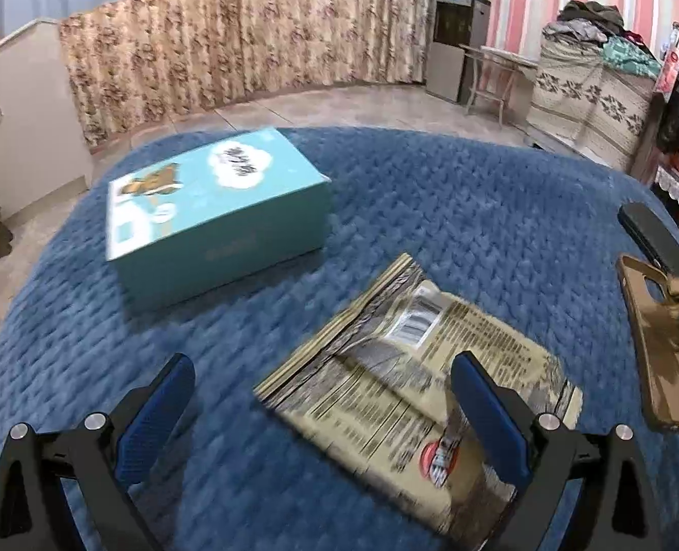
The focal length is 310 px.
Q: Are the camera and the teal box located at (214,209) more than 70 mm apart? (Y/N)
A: Y
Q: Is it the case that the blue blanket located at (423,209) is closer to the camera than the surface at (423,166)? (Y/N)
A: Y
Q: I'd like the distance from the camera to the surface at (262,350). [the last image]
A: That's 132 mm.
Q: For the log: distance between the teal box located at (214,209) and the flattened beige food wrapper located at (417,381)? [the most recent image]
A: Roughly 109 mm in a straight line.
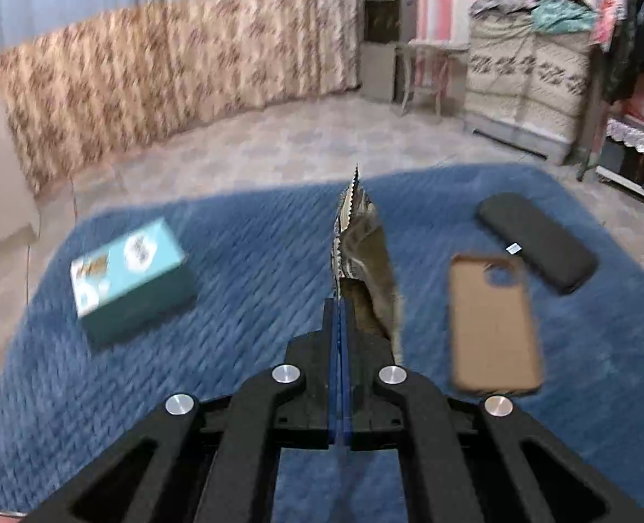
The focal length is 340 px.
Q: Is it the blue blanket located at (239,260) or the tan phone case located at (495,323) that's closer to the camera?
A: The closer one is the tan phone case.
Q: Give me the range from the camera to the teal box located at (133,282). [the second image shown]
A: About 247 mm.
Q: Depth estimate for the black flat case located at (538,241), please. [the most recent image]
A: 310 mm from the camera.
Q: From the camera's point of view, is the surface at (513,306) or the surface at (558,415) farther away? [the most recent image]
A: the surface at (513,306)
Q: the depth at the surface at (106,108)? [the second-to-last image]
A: Looks like 1334 mm.
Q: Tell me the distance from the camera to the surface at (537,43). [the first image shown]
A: About 1539 mm from the camera.
